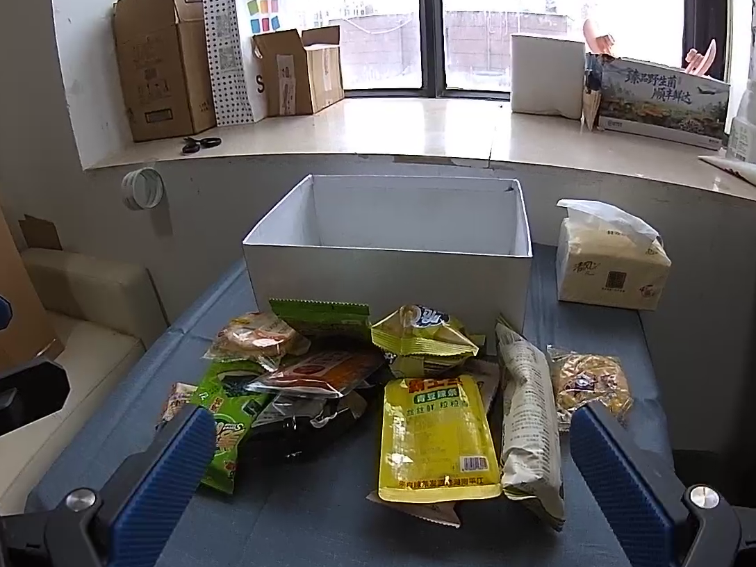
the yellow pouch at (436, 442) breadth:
85 mm
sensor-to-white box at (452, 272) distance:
396 mm
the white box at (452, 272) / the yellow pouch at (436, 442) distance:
159 mm
